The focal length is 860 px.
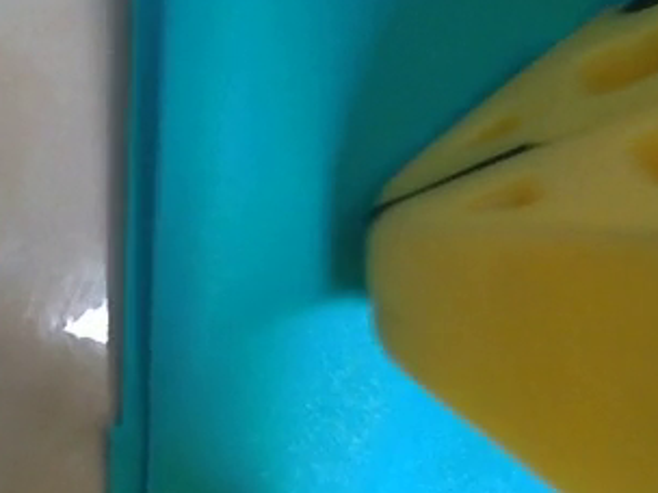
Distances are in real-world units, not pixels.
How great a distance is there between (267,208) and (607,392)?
0.033 m

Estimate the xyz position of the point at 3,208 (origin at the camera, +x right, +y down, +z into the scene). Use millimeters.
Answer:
(-25, -3, 64)

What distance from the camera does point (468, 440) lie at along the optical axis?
0.363 ft

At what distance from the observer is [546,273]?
6.5cm

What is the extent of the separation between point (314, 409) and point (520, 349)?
0.028 m

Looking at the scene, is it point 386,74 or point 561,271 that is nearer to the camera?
point 561,271

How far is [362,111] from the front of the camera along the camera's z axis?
0.272 ft

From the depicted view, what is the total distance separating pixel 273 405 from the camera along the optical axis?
85 millimetres

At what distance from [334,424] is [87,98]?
0.148 feet

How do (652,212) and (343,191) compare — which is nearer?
(652,212)

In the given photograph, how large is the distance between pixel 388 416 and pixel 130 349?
3.6cm

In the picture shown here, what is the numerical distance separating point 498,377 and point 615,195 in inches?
0.74

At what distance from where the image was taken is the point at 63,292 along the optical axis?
69 millimetres

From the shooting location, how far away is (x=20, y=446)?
0.070m

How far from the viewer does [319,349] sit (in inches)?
3.45

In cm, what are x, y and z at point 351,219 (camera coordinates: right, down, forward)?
(0.2, -0.3, 8.5)

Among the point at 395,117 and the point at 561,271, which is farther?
the point at 395,117

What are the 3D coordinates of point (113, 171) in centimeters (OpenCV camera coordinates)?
(-1.8, -0.6, 6.9)

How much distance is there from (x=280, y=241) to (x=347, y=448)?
2.8 cm

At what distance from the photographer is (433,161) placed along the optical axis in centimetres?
8.4

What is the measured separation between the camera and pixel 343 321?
8.9 cm
